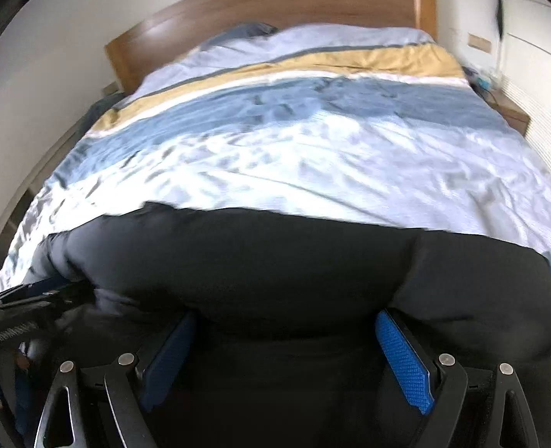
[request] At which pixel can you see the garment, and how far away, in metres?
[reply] (301, 265), 0.11 meters
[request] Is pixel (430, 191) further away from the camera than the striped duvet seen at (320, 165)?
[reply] No
